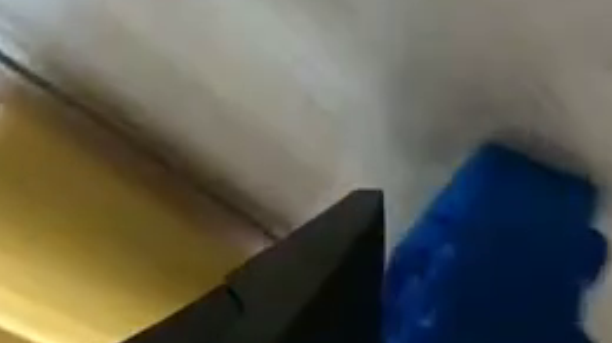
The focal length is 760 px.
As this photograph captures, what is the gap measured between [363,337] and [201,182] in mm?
58

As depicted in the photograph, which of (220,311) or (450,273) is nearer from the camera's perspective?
(220,311)

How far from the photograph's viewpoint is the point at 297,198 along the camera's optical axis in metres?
0.14

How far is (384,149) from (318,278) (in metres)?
0.04

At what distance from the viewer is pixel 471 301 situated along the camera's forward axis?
3.73 inches

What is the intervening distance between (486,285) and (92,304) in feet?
0.22

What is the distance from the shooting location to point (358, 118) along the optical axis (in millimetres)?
108

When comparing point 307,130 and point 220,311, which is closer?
point 220,311

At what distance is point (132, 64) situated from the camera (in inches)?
4.49

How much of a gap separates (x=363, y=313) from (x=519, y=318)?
2.1 centimetres

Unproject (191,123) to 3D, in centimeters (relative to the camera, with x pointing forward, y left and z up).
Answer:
(12.4, 1.7, 0.8)

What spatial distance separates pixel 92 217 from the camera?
0.13 meters

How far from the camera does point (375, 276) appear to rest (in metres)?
0.09

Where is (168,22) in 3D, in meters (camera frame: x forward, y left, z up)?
(0.103, 0.017, 0.020)

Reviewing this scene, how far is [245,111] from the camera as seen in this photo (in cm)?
11.6

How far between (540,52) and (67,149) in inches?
3.05

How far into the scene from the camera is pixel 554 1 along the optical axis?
7.7 cm

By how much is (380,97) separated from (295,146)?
0.02 m

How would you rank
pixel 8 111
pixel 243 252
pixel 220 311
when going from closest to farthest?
pixel 220 311 → pixel 8 111 → pixel 243 252

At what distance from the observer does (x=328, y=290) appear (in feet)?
0.25

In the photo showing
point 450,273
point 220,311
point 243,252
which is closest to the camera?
point 220,311

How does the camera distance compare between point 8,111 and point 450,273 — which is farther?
point 8,111

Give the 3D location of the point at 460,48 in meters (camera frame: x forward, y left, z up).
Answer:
(0.089, -0.018, 0.015)
